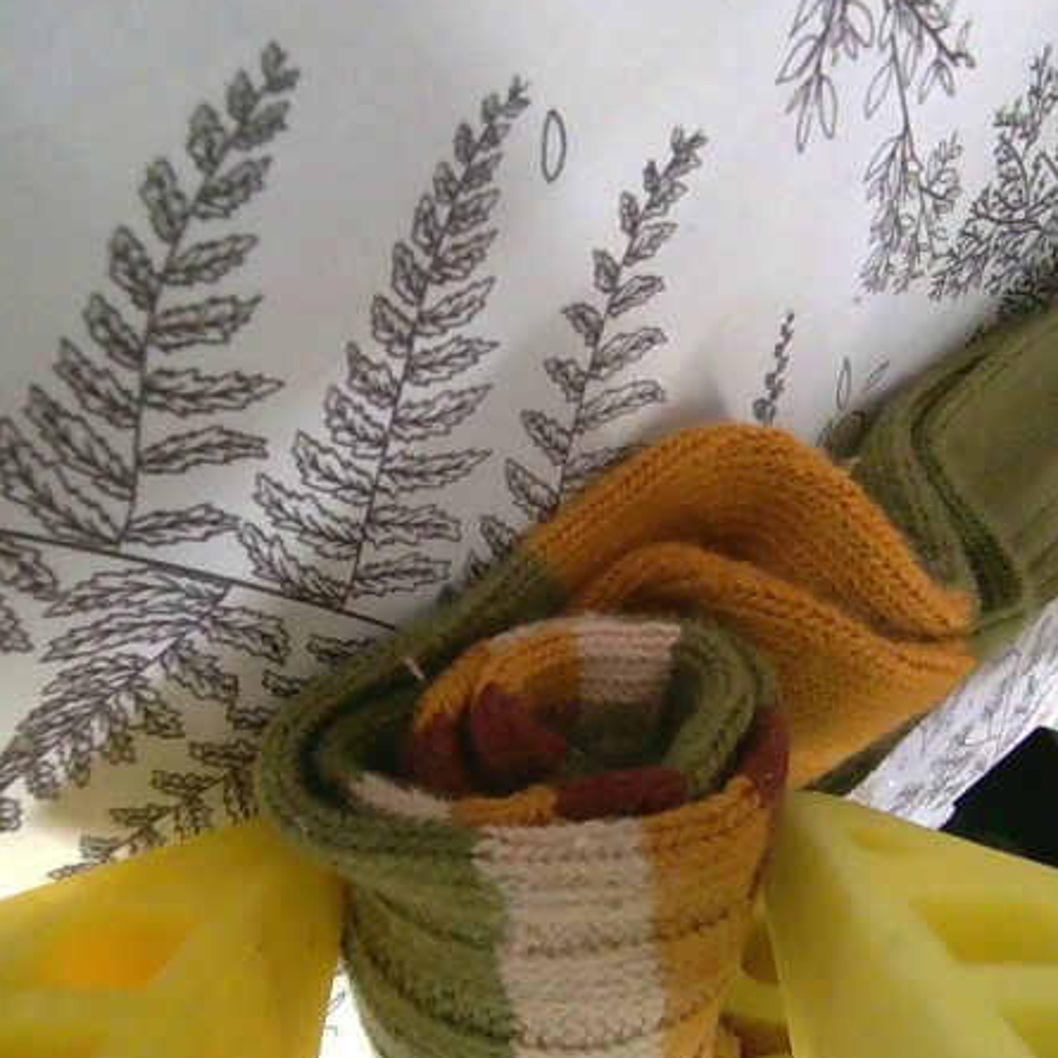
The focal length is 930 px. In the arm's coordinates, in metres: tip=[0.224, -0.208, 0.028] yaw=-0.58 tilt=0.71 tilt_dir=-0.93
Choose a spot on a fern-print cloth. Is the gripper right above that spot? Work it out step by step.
Fern-print cloth: at (124, 291)
Spot straight below the gripper: (553, 844)
Offset right in the image ≈ -0.020 m
Offset up in the image ≈ 0.061 m
Image right, in the arm's axes = (cos(yaw), sin(yaw)) = (cos(-0.58), sin(-0.58)) = (0.836, -0.548)
Image up, in the arm's axes = (-sin(yaw), cos(yaw)) = (0.548, 0.836)
Move = offset right × image right + offset up × image up = -0.020 × (0.836, -0.548) + 0.061 × (0.548, 0.836) = (0.017, 0.062) m
New position = tip + move = (0.224, -0.208) + (0.017, 0.062) = (0.241, -0.146) m
Distance to move = √(0.017² + 0.062²) = 0.064 m
Lined up (within 0.02 m)? 0.064 ≥ 0.02, so no
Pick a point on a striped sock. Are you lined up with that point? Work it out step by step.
Striped sock: at (576, 707)
Spot straight below the gripper: (553, 844)
Offset right in the image ≈ 0.004 m
Offset up in the image ≈ 0.017 m
Image right, in the arm's axes = (cos(yaw), sin(yaw)) = (cos(-0.58), sin(-0.58)) = (0.836, -0.548)
Image up, in the arm's axes = (-sin(yaw), cos(yaw)) = (0.548, 0.836)
Move = offset right × image right + offset up × image up = 0.004 × (0.836, -0.548) + 0.017 × (0.548, 0.836) = (0.013, 0.012) m
New position = tip + move = (0.224, -0.208) + (0.013, 0.012) = (0.237, -0.196) m
Distance to move = √(0.013² + 0.012²) = 0.018 m
Lined up (within 0.02 m)? 0.018 < 0.02, so yes
